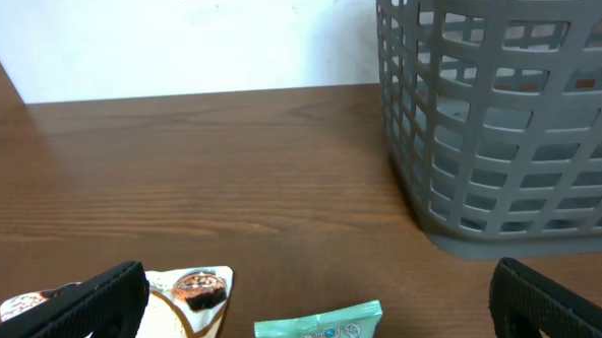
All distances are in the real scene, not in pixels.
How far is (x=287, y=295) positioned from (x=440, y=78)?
0.193 meters

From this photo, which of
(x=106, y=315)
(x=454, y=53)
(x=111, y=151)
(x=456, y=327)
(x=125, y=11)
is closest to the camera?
(x=106, y=315)

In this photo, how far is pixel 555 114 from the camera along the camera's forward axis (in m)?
0.173

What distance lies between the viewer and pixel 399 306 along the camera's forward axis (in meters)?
0.250

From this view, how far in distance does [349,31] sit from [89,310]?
0.552m

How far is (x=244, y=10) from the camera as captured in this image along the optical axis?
1.729ft

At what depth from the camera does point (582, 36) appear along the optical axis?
0.476 feet

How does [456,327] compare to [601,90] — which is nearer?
[601,90]

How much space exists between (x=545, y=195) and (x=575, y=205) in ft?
0.108

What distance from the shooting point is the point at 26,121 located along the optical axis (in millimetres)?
560

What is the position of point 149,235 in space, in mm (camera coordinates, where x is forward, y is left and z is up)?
(325, 149, -66)

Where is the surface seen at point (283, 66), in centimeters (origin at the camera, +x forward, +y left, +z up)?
(58.1, 3.1, 18.1)

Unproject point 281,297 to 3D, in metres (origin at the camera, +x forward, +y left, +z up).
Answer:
(0.261, 0.016, -0.102)

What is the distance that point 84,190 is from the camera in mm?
391

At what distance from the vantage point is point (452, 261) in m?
0.279

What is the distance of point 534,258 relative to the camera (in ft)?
0.900

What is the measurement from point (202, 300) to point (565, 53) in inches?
10.79

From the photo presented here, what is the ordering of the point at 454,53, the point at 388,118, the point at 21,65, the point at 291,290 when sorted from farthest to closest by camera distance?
the point at 21,65 → the point at 388,118 → the point at 291,290 → the point at 454,53

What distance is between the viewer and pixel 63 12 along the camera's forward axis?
532mm

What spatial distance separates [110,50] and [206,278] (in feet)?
1.608

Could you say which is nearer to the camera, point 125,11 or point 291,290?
point 291,290

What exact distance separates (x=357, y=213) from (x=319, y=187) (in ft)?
0.189

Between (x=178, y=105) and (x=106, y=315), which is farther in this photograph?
(x=178, y=105)
